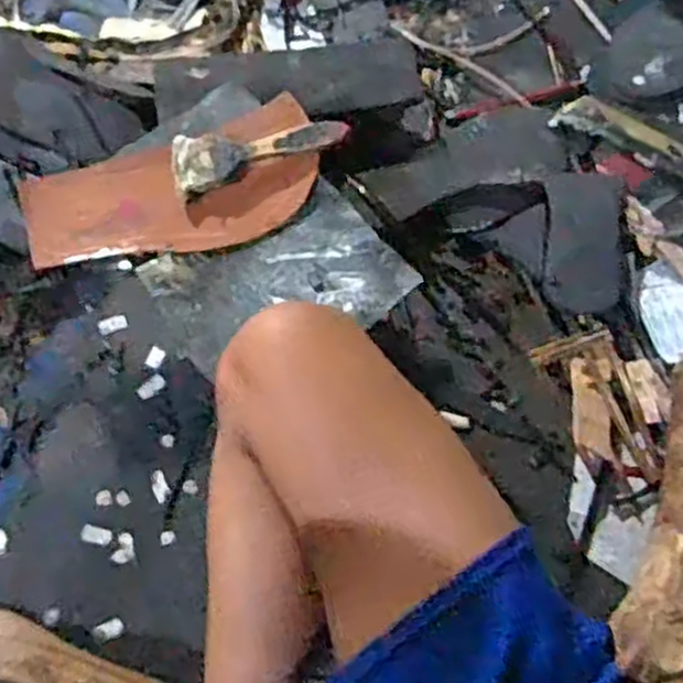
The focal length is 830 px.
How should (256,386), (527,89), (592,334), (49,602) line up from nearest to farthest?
(256,386) < (49,602) < (592,334) < (527,89)

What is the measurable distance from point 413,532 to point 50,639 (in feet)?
0.988

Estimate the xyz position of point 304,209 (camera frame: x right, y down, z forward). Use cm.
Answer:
(-3.1, -11.0, 68.5)

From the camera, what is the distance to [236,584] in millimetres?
554

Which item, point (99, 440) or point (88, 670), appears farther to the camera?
point (99, 440)

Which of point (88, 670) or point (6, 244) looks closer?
point (88, 670)

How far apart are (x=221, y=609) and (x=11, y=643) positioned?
0.179 meters

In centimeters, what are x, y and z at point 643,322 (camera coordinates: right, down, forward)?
(26.9, -1.9, 75.7)

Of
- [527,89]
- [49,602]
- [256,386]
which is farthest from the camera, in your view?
[527,89]

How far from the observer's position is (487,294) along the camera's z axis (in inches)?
29.87

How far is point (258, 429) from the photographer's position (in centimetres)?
54.2

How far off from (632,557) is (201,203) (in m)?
0.445

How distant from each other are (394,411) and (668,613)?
0.260 meters

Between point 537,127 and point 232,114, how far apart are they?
30.3cm

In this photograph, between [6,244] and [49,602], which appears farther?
[6,244]

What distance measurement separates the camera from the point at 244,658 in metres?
0.543

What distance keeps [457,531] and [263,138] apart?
0.358 metres

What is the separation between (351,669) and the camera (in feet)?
1.676

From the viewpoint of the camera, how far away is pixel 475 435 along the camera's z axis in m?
0.716

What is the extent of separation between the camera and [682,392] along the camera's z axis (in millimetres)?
685

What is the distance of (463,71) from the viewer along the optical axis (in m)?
0.863

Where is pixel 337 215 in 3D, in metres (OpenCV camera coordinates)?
(-0.003, -0.104, 0.678)

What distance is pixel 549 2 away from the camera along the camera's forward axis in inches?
35.22
